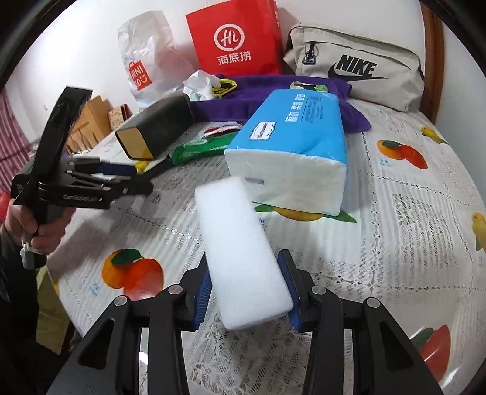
Please tell me whether the blue tissue pack seen at <295, 146> or the beige pouch seen at <355, 70> is farther from the camera. Probably the beige pouch.
Can I get the width of the white sponge block seen at <240, 252>? Approximately 1.2 inches.
How far off is the white sponge block seen at <240, 252> from whoever took this picture? Somewhere near 3.2 inches.
Please tell me the depth of the white bag seen at <146, 61> as seen from the camera. Roughly 13.6 inches from the viewpoint.
